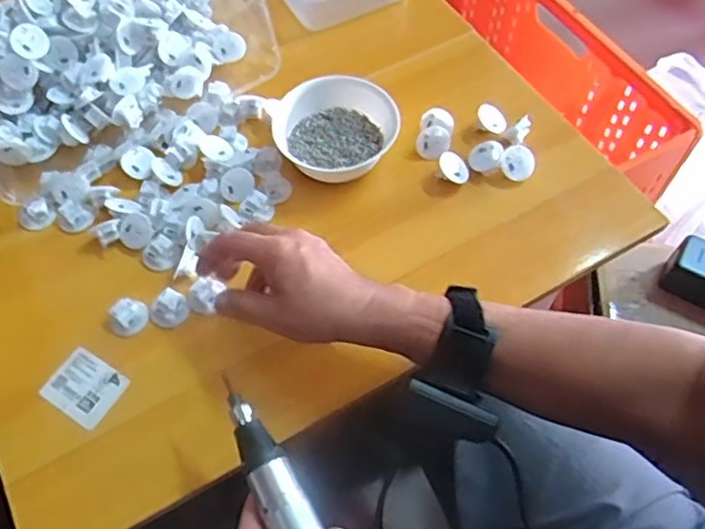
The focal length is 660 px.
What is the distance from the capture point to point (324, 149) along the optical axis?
63.8 cm

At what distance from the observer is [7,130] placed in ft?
1.992

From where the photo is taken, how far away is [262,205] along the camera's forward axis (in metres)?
0.603

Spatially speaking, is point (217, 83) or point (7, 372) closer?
point (7, 372)

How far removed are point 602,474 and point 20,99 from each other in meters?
0.630

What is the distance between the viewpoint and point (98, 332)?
21.82 inches

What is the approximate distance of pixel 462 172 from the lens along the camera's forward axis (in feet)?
2.019

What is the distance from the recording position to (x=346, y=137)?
642 mm

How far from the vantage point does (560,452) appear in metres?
0.600

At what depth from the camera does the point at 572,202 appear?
60.4 centimetres

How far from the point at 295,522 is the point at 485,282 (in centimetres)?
27.4

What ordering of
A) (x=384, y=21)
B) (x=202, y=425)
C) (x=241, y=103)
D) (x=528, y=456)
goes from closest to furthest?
(x=202, y=425) → (x=528, y=456) → (x=241, y=103) → (x=384, y=21)

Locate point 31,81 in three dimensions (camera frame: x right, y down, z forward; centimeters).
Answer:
(-30.4, -17.2, 60.8)

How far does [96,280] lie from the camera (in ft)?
1.897

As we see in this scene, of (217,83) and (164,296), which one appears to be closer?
(164,296)

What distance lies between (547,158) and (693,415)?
293 millimetres

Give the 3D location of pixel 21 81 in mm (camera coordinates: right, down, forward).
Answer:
(-311, -172, 604)

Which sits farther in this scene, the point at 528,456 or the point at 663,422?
the point at 528,456

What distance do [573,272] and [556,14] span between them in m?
0.597

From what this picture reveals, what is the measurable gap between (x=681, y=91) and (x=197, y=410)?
0.809 metres

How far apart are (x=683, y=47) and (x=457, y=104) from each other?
3.112 feet

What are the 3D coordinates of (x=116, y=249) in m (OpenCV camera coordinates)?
(-0.215, -0.013, 0.590)

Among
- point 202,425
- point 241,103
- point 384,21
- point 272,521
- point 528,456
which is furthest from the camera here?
point 384,21
